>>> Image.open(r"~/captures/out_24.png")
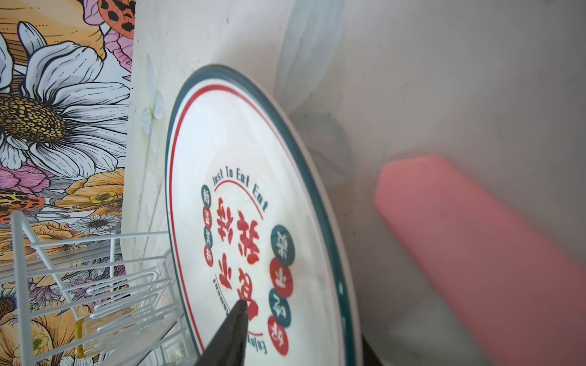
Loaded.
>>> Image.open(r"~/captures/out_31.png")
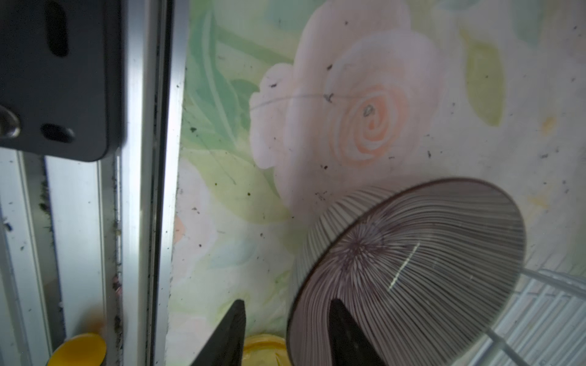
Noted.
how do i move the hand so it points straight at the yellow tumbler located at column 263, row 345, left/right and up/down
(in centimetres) The gripper is lined up with the yellow tumbler located at column 263, row 345 once it moves 1.7 cm to the left and 7.8 cm down.
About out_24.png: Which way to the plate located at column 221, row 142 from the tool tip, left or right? To grasp the plate located at column 221, row 142, the jaws have to slide left.
